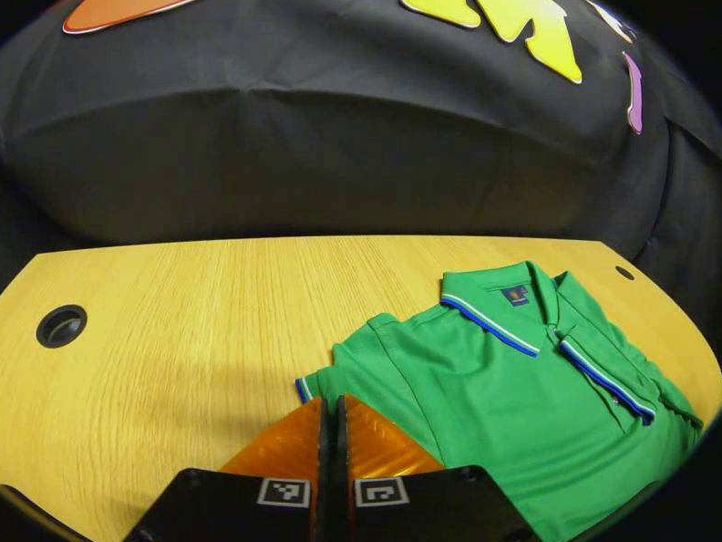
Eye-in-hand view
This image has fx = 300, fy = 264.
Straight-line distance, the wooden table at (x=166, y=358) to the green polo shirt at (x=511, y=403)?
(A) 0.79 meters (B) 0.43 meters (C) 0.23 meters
(C)

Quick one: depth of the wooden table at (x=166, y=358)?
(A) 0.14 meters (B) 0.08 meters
(A)

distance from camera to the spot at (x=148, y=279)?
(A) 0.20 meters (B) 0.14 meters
(A)

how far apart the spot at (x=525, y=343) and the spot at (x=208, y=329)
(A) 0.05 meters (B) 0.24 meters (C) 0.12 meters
(B)

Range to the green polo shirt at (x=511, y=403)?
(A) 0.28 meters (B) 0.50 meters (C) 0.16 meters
(C)

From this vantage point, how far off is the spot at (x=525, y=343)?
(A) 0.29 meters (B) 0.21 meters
(B)

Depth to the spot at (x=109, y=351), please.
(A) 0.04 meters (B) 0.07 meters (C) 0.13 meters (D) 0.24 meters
(C)

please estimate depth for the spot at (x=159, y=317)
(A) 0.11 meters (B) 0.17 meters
(B)

